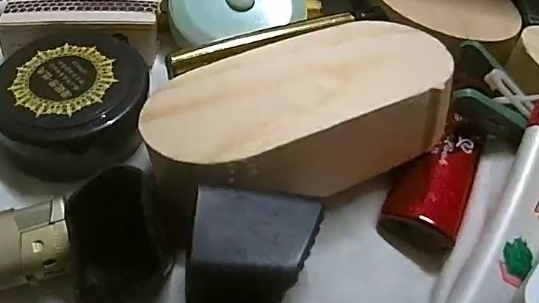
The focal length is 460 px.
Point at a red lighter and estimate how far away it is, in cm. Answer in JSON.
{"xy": [433, 183], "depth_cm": 11.9}
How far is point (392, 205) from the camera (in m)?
0.12
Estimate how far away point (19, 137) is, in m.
0.11
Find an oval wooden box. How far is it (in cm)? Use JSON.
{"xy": [294, 108], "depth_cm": 10.8}
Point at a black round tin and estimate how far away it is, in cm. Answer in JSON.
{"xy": [70, 93], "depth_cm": 12.0}
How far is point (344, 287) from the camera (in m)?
0.11
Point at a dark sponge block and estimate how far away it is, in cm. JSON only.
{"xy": [252, 251], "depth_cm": 9.1}
